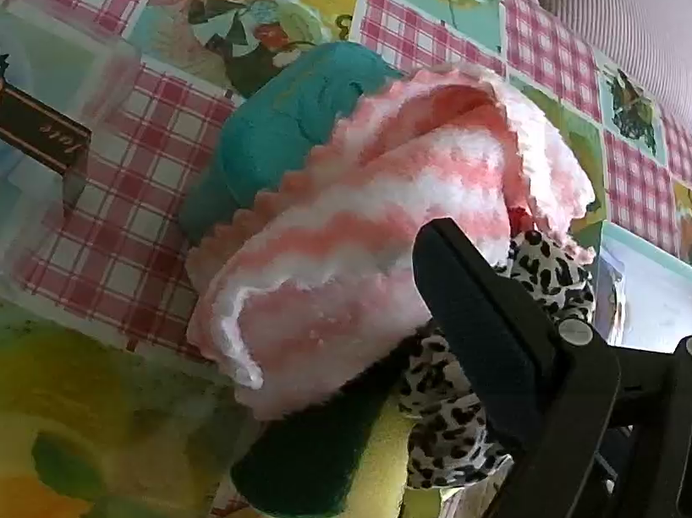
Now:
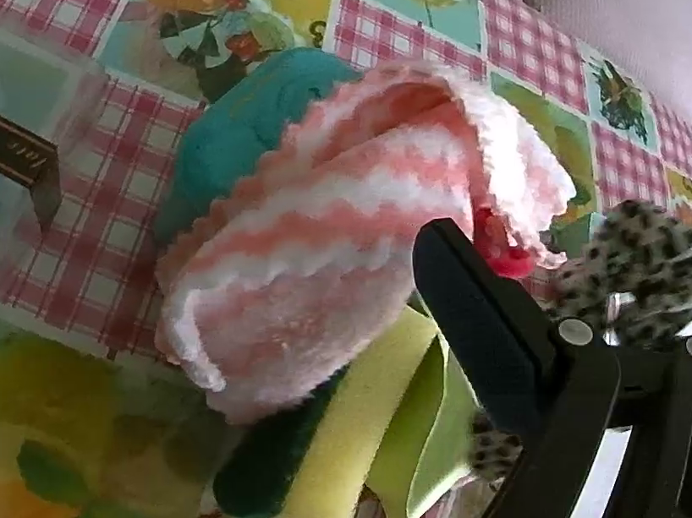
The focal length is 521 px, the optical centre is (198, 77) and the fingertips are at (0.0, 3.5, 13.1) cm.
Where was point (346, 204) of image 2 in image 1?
[397, 205]
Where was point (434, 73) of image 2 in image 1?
[481, 78]
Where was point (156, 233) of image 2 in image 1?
[182, 223]
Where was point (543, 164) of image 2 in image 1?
[567, 169]
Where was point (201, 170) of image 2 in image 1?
[244, 161]
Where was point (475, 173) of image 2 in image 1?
[511, 176]
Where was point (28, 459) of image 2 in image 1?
[42, 451]
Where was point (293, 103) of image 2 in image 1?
[337, 98]
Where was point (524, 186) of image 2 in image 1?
[549, 189]
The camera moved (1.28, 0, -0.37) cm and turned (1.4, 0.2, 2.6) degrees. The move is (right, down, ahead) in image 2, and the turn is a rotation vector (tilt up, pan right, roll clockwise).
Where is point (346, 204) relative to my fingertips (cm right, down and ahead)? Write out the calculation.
In image 1: (397, 205)
Lens distortion: too large to triangulate
Estimated depth ~ 11.9 cm
Right of the camera ~ 3.6 cm
Down from the camera ~ 3.0 cm
Offset = (right, down, depth) - fingertips = (3.6, 3.0, 11.9) - (0.0, 3.5, 13.1) = (3.6, -0.5, -1.2) cm
Would the fingertips close on that exact spot? maybe
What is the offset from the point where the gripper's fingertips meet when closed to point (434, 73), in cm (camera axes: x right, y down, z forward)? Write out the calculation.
In image 1: (481, 78)
Lens distortion: too large to triangulate
Estimated depth ~ 14.1 cm
Right of the camera ~ 6.9 cm
Down from the camera ~ -0.1 cm
Offset = (right, down, depth) - fingertips = (6.9, -0.1, 14.1) - (0.0, 3.5, 13.1) = (6.9, -3.6, 1.0) cm
Would the fingertips close on that exact spot? no
